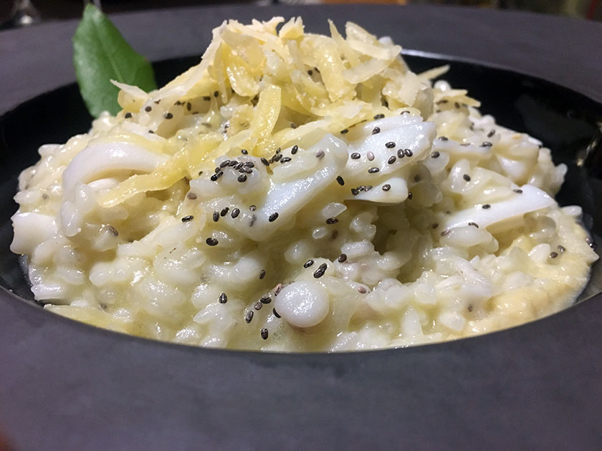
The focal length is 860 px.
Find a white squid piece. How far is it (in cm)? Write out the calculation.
Pixel: (502, 209)
Endpoints: (443, 226), (549, 196)
Apparent span = sqrt((549 - 443)^2 + (226 - 196)^2) = 110 px
Actual span: about 2.5 cm
Depth = focal length * actual span / apparent span = 860 * 2.5 / 110 = 19.5 cm
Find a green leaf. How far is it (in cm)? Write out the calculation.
Pixel: (106, 63)
Endpoints: (86, 6), (120, 109)
Apparent span = sqrt((120 - 86)^2 + (109 - 6)^2) = 108 px
Actual span: about 3.1 cm
Depth = focal length * actual span / apparent span = 860 * 3.1 / 108 = 24.7 cm
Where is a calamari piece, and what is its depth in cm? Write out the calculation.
Pixel: (292, 192)
Endpoints: (244, 235), (345, 146)
Apparent span = sqrt((345 - 244)^2 + (235 - 146)^2) = 135 px
Actual span: about 2.7 cm
Depth = focal length * actual span / apparent span = 860 * 2.7 / 135 = 17.2 cm
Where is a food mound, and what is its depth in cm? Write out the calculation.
Pixel: (299, 207)
Endpoints: (16, 198), (579, 211)
Apparent span = sqrt((579 - 16)^2 + (211 - 198)^2) = 563 px
Actual span: about 12.0 cm
Depth = focal length * actual span / apparent span = 860 * 12.0 / 563 = 18.3 cm
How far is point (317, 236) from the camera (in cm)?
17.5
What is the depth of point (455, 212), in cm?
19.5
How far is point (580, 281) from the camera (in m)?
0.190
